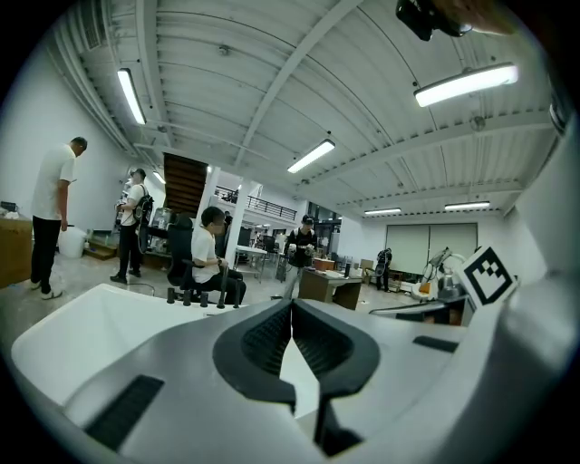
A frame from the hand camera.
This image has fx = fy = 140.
Prompt: Estimate the distance from the camera to the point at 393,150. Give it in feet. Return JSON.
Response: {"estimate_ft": 5.7}

Prompt: Tell me how far it is between the point at 292,107 and the fittings at 204,299. Give it in feet. Return JSON.
Response: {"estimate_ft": 8.0}

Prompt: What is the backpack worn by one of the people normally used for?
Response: Carrying belongings

Prompt: What's the camera's distance to the fittings at 204,299? Give it in feet. Return JSON.
Response: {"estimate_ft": 2.3}

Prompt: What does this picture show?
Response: A fisheye view past a gripper's black ridged jaws shows several people in a white-walled workshop with desks and equipment.

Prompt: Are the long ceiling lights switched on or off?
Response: The ceiling lights are switched on.

Prompt: Please report the distance between the lens and the point at 362,300. Give it in feet. Return JSON.
Response: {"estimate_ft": 10.0}

